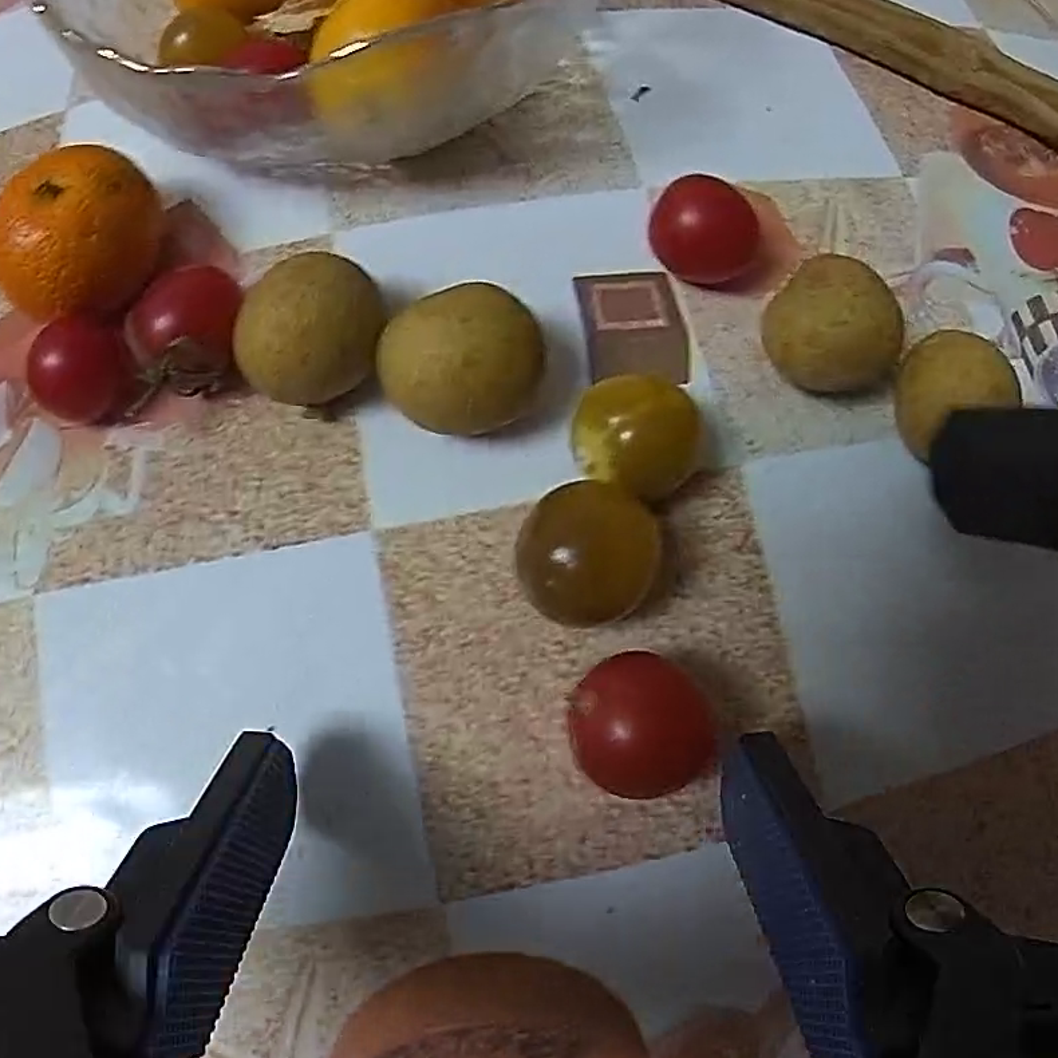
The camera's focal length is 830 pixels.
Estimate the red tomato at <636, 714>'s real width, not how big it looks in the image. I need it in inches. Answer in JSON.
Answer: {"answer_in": 0.8}
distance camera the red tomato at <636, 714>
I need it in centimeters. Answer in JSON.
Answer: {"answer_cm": 11.5}
